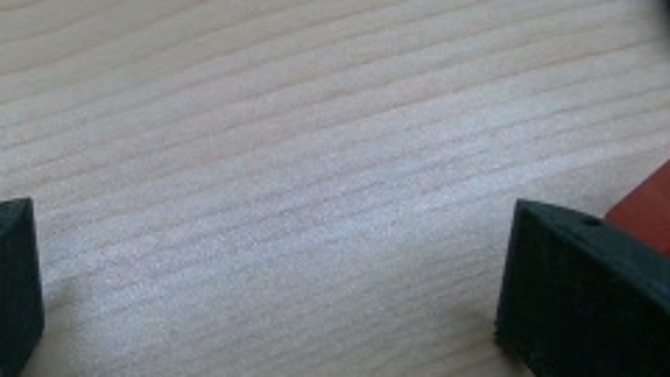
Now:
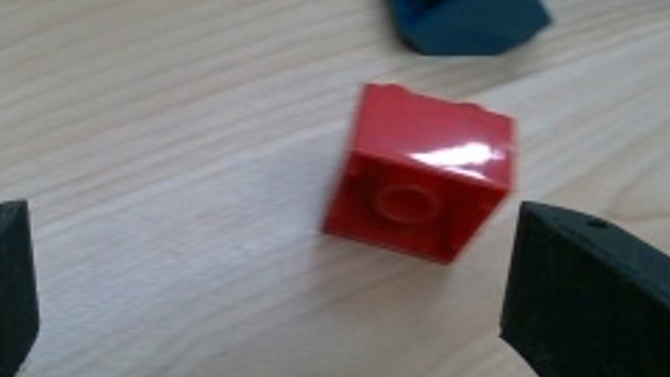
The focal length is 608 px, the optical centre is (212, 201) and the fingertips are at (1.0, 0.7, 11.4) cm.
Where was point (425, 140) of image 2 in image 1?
out of view
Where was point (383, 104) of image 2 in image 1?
out of view
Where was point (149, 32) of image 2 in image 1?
[350, 8]
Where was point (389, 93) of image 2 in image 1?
out of view
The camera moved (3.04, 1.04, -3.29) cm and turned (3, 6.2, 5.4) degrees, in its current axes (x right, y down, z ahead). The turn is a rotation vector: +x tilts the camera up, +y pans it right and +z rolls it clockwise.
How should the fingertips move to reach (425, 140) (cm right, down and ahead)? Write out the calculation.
Match in image 1: out of view, so can't triangulate
Estimated depth ≈ 11.9 cm
Right of the camera = (x − centre x) × depth ÷ focal length = (425 − 212) × 11.9 ÷ 608 = 4.2 cm
Down from the camera = (y − centre y) × depth ÷ focal length = (140 − 201) × 11.9 ÷ 608 = -1.2 cm
Offset = (right, down, depth) − fingertips = (4.2, -1.2, 11.9) − (1.0, 0.7, 11.4) = (3.2, -1.9, 0.5) cm
Between the fingers? maybe
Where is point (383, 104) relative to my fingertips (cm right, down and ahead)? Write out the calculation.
Match in image 1: out of view, so can't triangulate
Estimated depth ≈ 12.3 cm
Right of the camera = (x − centre x) × depth ÷ focal length = (383 − 212) × 12.3 ÷ 608 = 3.5 cm
Down from the camera = (y − centre y) × depth ÷ focal length = (104 − 201) × 12.3 ÷ 608 = -2.0 cm
Offset = (right, down, depth) − fingertips = (3.5, -2.0, 12.3) − (1.0, 0.7, 11.4) = (2.5, -2.7, 0.9) cm
Between the fingers? no
